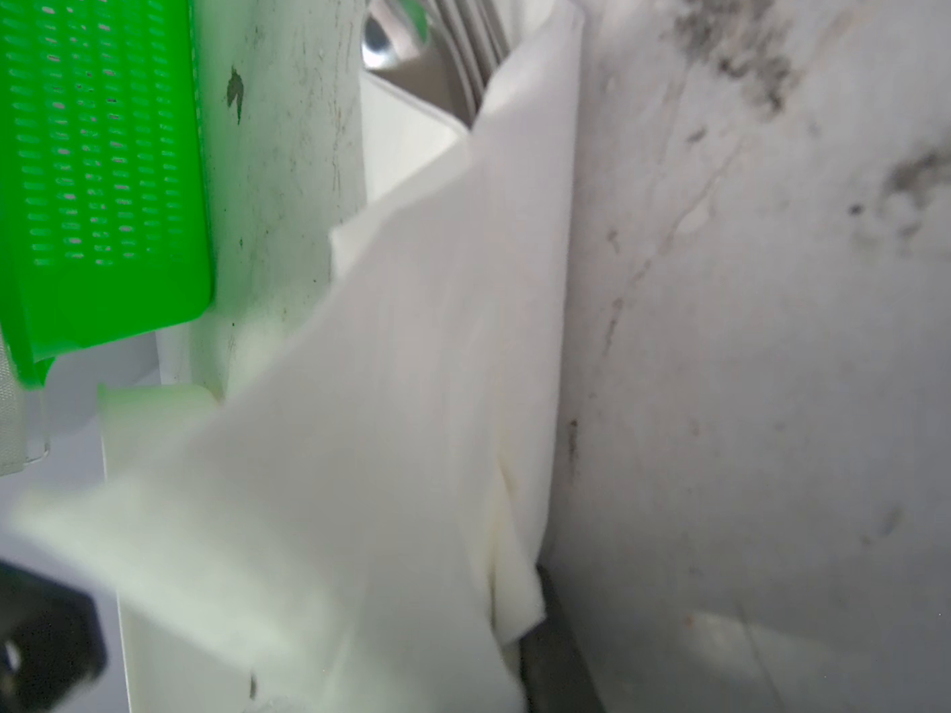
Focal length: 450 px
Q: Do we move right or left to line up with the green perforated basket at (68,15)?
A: left
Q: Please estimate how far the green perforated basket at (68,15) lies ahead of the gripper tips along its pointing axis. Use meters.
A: 0.222
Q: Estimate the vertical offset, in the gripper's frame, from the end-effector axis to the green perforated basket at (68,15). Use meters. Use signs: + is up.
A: 0.120
